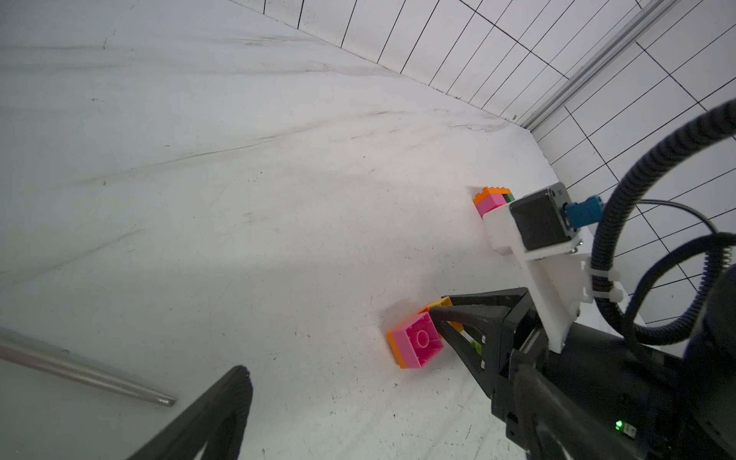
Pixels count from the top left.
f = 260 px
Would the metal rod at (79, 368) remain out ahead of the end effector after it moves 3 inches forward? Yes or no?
no
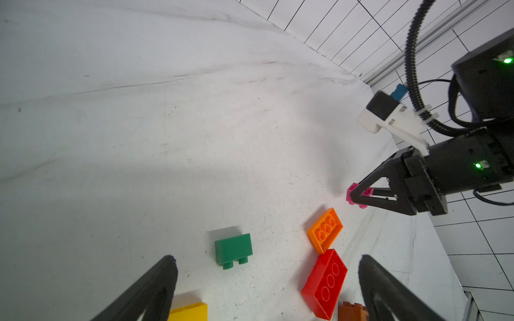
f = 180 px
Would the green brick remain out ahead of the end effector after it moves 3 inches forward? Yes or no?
no
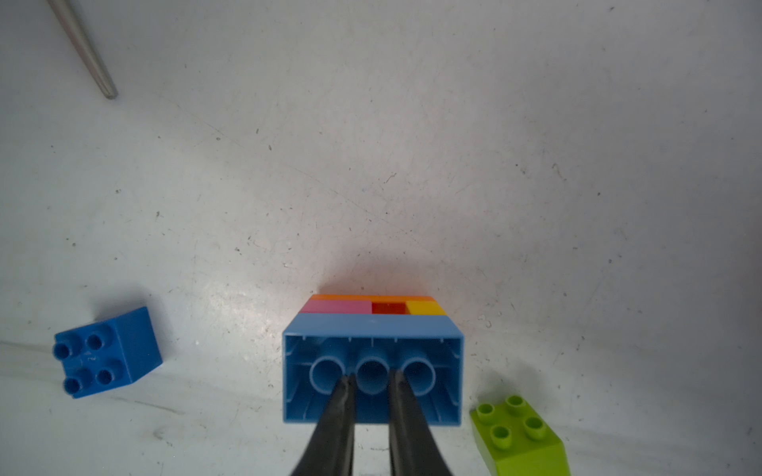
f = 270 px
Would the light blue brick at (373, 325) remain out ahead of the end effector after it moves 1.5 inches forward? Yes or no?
no
